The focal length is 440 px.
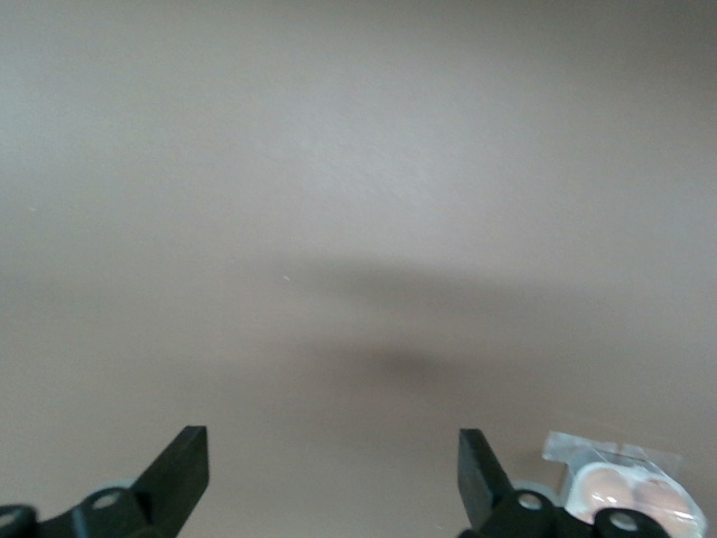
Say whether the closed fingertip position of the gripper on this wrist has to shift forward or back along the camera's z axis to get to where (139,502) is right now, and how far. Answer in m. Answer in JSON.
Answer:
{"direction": "back", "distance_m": 0.053}

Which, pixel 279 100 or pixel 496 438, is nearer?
pixel 279 100

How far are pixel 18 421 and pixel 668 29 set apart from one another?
75.8cm

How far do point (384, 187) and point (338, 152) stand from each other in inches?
2.12

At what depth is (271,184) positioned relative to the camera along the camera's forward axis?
0.417 m

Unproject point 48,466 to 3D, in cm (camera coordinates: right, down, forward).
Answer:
(-36.0, 22.1, 49.4)

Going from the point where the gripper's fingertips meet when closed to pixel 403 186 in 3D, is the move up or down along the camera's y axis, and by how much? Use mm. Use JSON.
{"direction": "up", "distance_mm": 144}

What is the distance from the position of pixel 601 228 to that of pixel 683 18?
0.183 metres

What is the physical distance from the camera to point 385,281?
0.424m

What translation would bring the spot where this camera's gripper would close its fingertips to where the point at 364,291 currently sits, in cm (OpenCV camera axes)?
(1.3, -4.4, 26.3)

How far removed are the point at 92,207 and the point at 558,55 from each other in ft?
1.527

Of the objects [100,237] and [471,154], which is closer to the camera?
[471,154]

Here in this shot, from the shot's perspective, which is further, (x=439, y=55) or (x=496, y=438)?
(x=496, y=438)

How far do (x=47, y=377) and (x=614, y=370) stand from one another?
59.6 centimetres

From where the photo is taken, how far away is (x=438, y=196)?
1.331 ft

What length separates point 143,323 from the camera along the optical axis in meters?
0.454

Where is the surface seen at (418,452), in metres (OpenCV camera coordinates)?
(0.059, 0.187, 0.453)

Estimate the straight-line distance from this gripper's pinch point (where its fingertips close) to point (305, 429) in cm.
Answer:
31.6

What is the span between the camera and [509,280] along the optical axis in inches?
16.29

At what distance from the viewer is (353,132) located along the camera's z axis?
0.402 m

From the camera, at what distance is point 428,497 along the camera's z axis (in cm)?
46.1

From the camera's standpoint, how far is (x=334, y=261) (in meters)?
0.425

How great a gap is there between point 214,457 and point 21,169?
35.9cm

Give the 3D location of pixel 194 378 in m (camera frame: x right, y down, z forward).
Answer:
(-0.178, 0.111, 0.460)

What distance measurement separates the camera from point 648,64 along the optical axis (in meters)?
0.371
